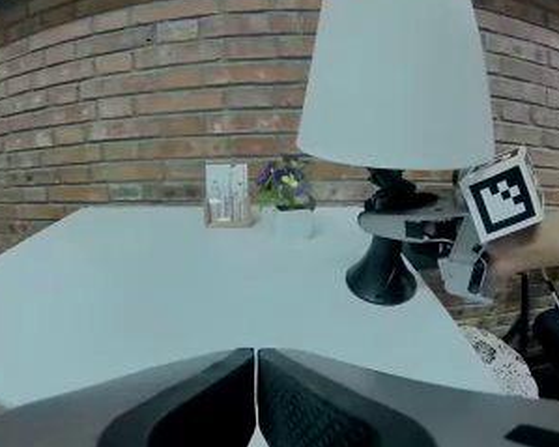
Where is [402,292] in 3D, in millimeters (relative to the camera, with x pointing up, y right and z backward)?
(-93, 166, -365)

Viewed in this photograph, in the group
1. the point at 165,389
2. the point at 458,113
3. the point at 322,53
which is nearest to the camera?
the point at 165,389

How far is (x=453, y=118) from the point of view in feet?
0.76

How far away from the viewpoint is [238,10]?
1.835 feet

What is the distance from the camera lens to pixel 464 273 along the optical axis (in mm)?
289

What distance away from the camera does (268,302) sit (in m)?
0.37

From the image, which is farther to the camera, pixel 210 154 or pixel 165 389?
pixel 210 154

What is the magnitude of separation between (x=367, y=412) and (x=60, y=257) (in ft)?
1.92

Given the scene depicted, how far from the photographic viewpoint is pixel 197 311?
34.5cm

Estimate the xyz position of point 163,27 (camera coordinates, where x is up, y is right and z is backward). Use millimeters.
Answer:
(481, -273, -564)

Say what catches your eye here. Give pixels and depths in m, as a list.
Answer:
- lamp (397, 72): 0.233 m

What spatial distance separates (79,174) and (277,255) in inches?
25.14

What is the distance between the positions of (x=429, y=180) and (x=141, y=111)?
77.2 cm

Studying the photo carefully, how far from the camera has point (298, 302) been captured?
37.1cm

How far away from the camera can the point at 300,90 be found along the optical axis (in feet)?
2.08

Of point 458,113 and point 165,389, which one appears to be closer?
point 165,389

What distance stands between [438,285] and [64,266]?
97.2cm

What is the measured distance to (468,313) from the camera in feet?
2.88
